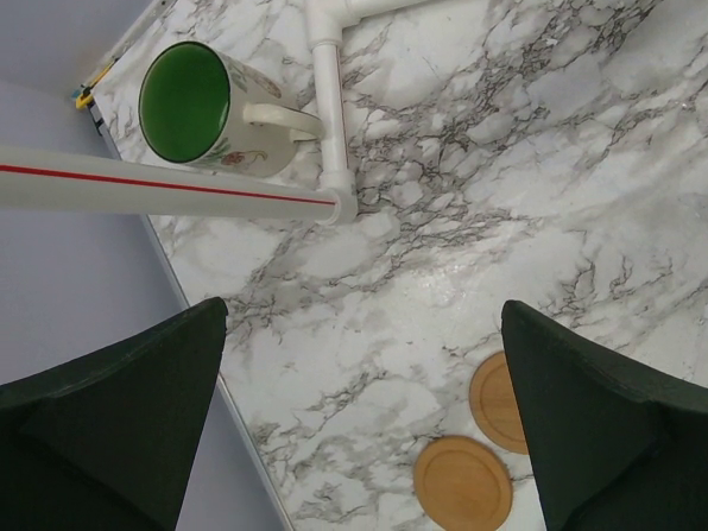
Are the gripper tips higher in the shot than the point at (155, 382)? yes
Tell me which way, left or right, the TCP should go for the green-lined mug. left
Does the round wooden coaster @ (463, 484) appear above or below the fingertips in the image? below
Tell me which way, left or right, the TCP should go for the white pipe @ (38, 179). left
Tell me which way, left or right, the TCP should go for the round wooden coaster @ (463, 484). right
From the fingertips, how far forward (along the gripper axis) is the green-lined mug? 24.6cm
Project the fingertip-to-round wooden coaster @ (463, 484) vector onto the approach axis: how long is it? 2.6cm
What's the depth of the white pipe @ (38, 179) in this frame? 17.5cm
